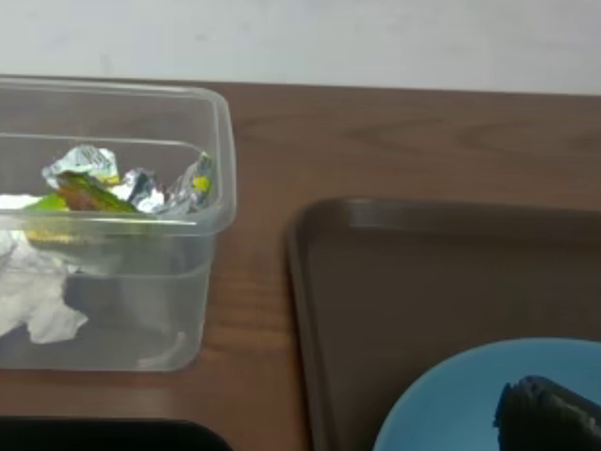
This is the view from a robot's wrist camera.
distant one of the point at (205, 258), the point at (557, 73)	the point at (557, 73)
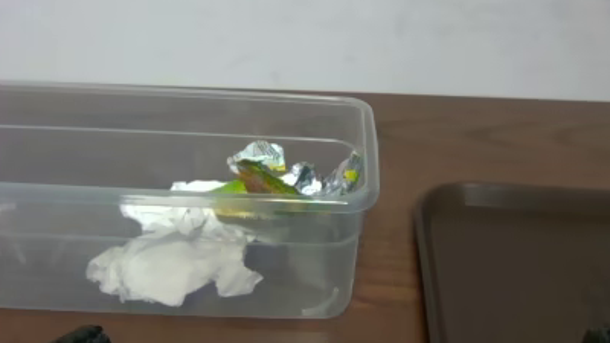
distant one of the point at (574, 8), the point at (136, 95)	the point at (574, 8)
